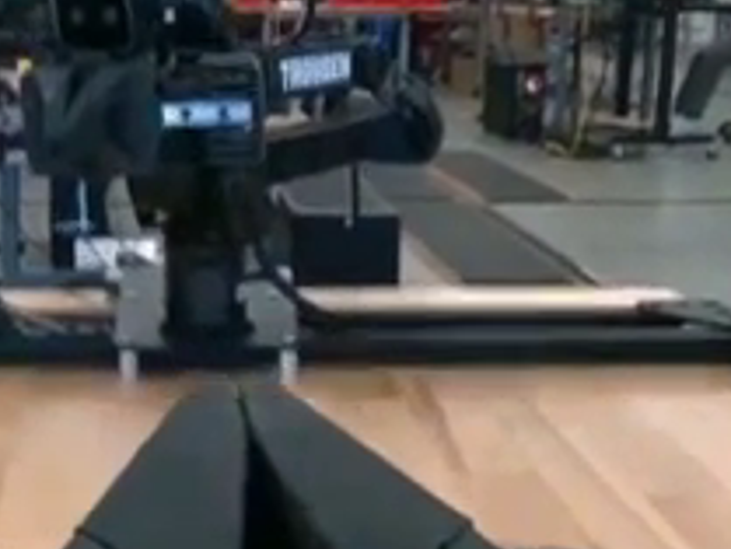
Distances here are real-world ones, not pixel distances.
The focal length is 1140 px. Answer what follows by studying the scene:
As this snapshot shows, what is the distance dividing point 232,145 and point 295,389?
0.539ft

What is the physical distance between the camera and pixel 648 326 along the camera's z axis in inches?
34.09

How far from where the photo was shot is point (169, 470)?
0.081 metres

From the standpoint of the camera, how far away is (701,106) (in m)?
5.873

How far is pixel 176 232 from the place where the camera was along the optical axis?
769 millimetres

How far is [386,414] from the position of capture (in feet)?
2.336

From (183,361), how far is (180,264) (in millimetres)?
67

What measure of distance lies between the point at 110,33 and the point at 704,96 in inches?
216.82

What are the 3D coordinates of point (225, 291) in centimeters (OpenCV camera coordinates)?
(-9.8, 1.2, 77.5)

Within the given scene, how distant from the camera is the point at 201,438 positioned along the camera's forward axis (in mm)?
88

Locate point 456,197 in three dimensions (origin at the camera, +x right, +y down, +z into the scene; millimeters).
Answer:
(342, -314, 4775)

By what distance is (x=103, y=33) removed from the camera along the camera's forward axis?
660 millimetres

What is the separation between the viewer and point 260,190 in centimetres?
77.8

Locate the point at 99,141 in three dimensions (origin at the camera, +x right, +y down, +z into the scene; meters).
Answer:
(-0.164, -0.082, 0.682)

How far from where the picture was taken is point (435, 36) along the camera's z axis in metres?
5.809

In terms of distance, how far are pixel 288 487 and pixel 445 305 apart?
0.820 meters

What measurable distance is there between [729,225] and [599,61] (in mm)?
1614
